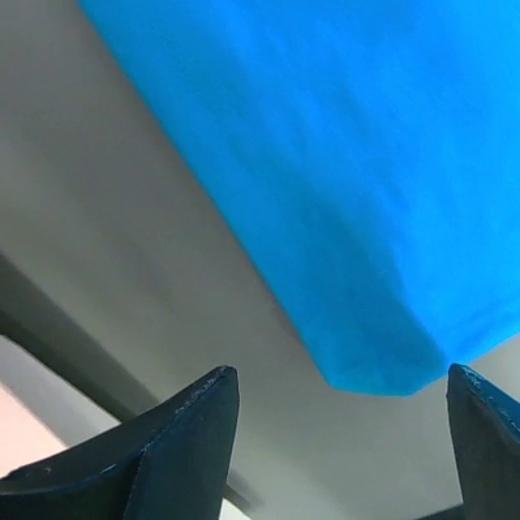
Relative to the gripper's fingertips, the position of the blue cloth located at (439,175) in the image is higher.
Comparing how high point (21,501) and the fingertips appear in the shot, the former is lower.
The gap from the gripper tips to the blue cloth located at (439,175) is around 6.4 cm.
